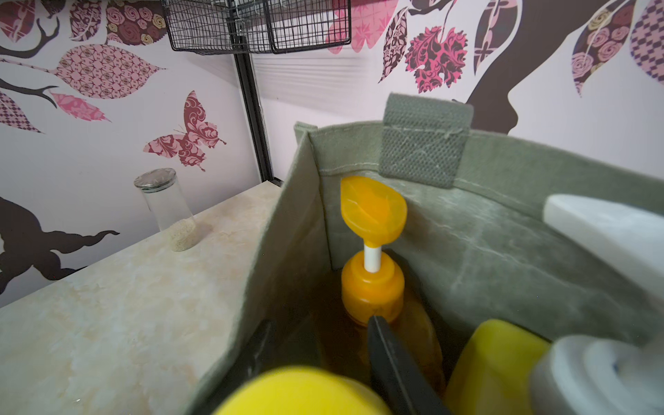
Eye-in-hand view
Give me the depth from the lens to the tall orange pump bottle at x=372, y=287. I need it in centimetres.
12.7 centimetres
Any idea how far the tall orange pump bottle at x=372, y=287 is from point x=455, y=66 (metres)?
0.325 metres
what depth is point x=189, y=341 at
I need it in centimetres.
33.6 centimetres
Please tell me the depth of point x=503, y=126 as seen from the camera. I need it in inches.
12.0 inches
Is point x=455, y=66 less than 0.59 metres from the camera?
Yep
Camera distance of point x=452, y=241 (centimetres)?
12.9 centimetres
